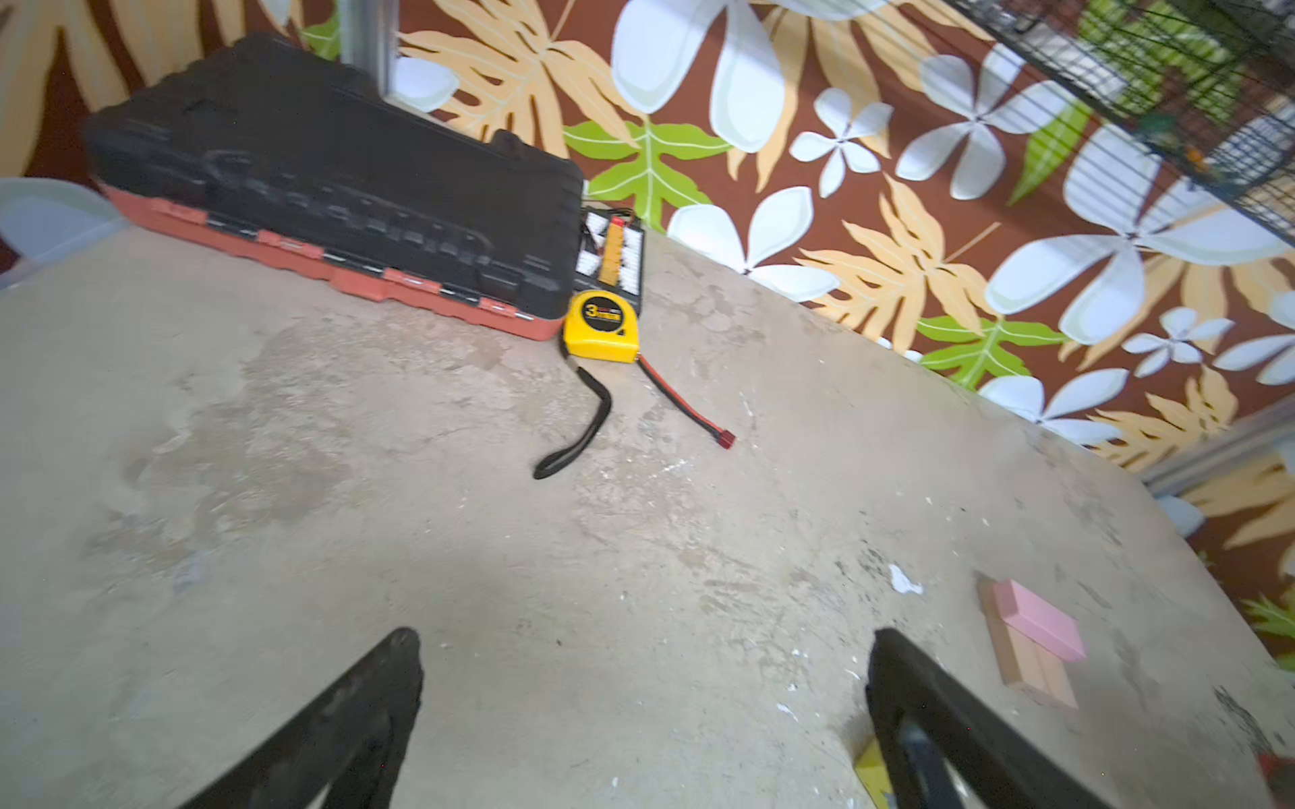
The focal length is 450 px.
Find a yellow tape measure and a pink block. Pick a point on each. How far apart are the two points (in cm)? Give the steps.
Yellow tape measure: pixel (600, 332), depth: about 34.6 cm
Pink block: pixel (1032, 616), depth: about 34.0 cm
Offset across the image: about 38.2 cm
Depth offset = 34.6 - 34.0 = 0.6 cm
Total distance = sqrt(offset across the image^2 + depth offset^2) = sqrt(38.2^2 + 0.6^2) = 38.2 cm
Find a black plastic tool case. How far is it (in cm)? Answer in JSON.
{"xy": [263, 139], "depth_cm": 27.5}
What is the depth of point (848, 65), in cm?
44.5
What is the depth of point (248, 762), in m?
0.062
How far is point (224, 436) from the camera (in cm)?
22.4
